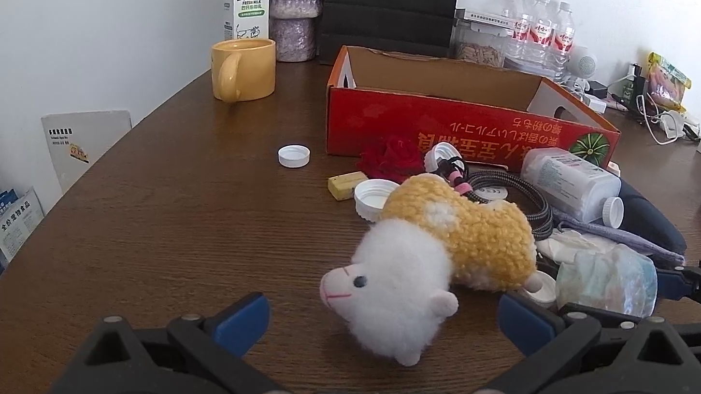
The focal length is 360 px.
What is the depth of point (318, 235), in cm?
25.4
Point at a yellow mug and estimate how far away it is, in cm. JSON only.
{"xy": [245, 63], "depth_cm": 42.7}
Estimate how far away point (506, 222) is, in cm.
20.4
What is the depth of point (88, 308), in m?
0.165
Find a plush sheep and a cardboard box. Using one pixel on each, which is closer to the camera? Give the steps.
Plush sheep: at (393, 296), depth ≈ 16.0 cm
Cardboard box: at (495, 115), depth ≈ 32.6 cm
Comparison: 16.0 < 32.6
Closer: plush sheep
